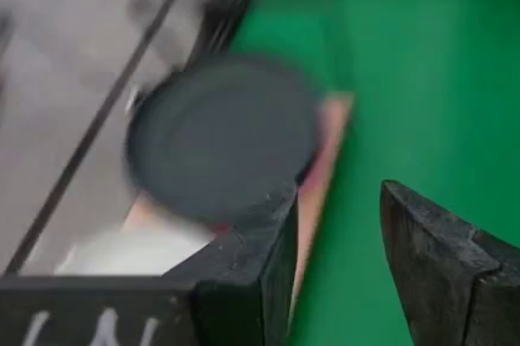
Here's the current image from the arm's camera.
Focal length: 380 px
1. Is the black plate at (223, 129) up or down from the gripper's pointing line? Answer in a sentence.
To aim directly at the black plate at (223, 129), the end effector must shift, in its own frame, down.
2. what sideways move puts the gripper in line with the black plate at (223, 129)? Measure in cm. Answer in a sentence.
Taken left-right from the claw, the black plate at (223, 129) is located 9.1 cm to the left.
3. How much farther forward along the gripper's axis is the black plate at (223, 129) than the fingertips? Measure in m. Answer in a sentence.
Measured along the approach axis, the fingertips are short of the black plate at (223, 129) by 0.254 m.
